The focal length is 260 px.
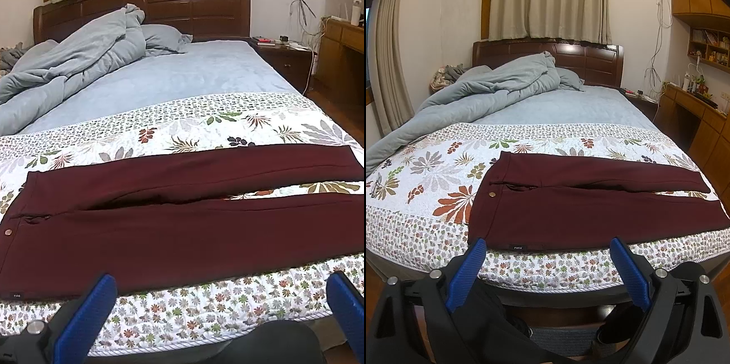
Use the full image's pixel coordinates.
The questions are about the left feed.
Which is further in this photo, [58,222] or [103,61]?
[103,61]

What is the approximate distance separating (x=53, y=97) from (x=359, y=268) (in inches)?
52.53

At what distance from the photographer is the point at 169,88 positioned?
3.559 feet

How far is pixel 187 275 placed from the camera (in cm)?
36.9

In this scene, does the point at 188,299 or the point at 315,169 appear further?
the point at 315,169

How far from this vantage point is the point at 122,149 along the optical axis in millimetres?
727

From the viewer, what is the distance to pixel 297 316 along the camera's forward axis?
30.8cm

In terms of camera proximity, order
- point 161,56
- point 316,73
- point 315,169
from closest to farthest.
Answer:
1. point 315,169
2. point 161,56
3. point 316,73

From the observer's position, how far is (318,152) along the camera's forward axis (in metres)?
0.564

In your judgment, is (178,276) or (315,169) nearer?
(178,276)

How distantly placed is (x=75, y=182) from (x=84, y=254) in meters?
0.231

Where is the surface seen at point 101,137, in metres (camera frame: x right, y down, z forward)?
(-0.271, -0.150, 0.820)

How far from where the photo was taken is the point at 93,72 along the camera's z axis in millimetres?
1263

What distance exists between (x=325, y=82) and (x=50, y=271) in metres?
2.503

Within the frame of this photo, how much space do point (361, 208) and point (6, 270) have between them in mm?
731

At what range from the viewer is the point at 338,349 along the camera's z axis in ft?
1.870

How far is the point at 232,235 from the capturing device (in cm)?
41.3

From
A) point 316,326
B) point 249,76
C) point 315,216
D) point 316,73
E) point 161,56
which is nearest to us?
point 316,326

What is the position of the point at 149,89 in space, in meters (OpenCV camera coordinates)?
(-0.157, -0.416, 1.103)

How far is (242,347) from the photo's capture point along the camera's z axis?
28.1 cm

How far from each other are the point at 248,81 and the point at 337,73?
4.380 feet

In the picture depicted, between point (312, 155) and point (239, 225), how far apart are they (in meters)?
0.286

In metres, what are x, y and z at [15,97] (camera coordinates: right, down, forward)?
(-0.896, -0.460, 1.099)
